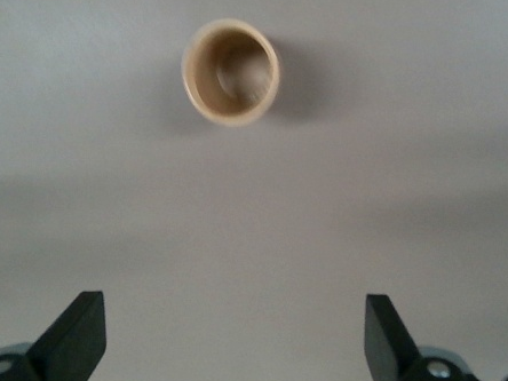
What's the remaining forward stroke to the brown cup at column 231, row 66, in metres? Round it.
About 0.33 metres.
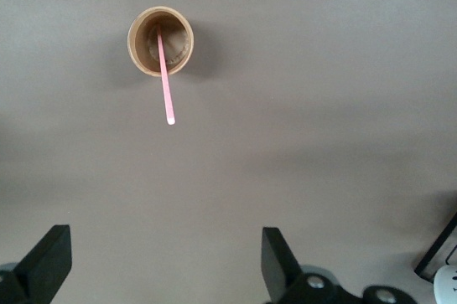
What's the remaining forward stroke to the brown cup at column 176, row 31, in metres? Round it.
About 0.36 metres.
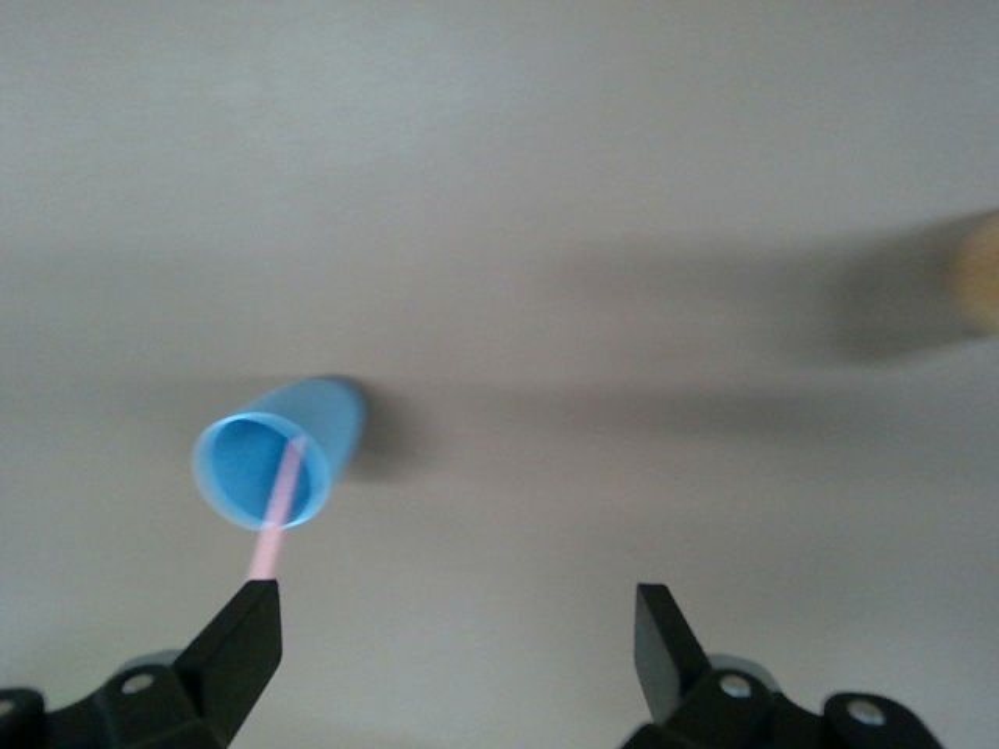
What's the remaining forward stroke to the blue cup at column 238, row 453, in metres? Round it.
About 0.24 metres.
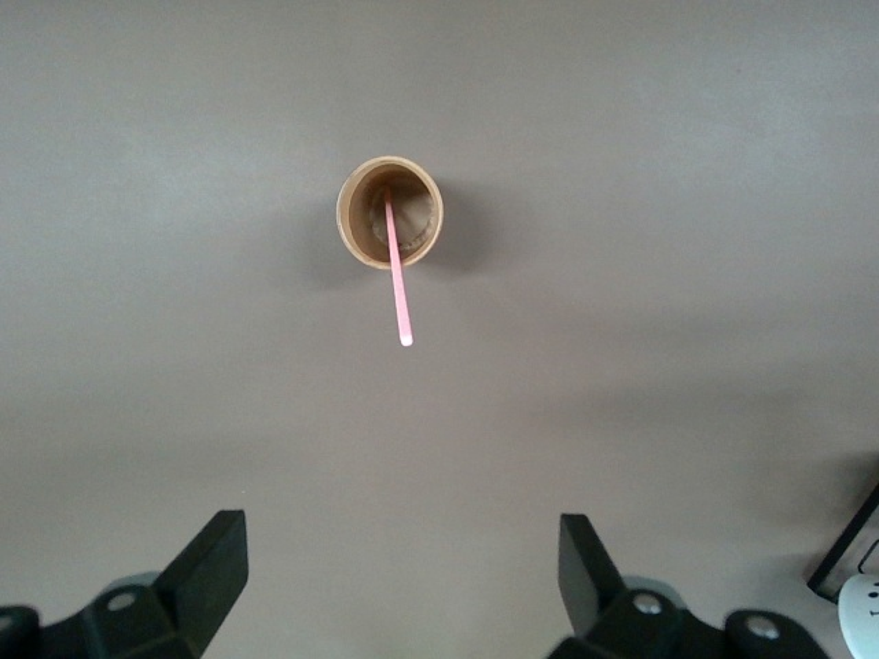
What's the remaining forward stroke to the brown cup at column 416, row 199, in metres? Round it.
About 0.36 metres.
